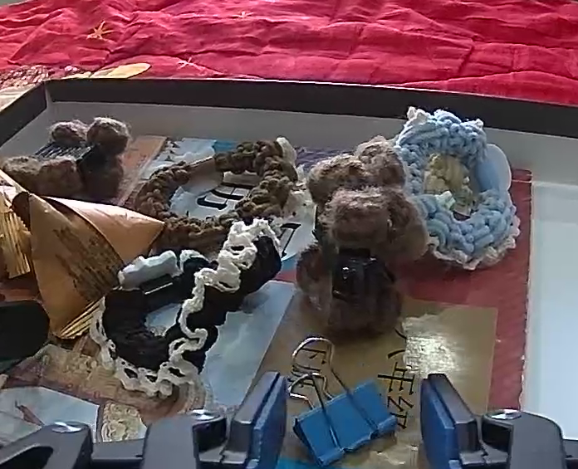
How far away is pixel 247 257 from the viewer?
0.596 ft

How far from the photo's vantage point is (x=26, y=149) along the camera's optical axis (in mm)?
323

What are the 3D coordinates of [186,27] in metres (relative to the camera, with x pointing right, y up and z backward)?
(-0.087, 0.170, -0.489)

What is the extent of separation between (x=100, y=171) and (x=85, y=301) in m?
0.078

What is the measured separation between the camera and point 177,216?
247 mm

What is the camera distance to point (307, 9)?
0.492 meters

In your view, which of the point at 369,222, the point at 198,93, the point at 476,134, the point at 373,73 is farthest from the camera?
the point at 373,73

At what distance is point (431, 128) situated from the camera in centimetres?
22.5

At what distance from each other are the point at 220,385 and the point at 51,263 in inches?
2.98

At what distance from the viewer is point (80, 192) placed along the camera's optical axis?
0.262m

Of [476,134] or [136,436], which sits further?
[476,134]

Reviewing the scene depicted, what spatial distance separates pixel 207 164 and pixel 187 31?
25.5 centimetres

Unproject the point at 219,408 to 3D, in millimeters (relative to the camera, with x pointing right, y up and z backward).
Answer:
(-22, -53, -183)

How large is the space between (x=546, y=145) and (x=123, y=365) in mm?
200

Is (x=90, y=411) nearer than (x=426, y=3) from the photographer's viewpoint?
Yes

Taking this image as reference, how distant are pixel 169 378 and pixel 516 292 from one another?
4.79 inches

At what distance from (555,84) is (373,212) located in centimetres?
24.5

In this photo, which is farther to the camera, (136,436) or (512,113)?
(512,113)

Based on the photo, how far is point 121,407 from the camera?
7.31 inches

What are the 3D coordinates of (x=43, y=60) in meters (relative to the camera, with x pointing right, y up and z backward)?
(-0.210, 0.146, -0.481)

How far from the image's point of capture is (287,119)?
0.979 ft

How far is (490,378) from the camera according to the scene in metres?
0.180

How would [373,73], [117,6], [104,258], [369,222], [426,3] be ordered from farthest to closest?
[117,6] → [426,3] → [373,73] → [104,258] → [369,222]
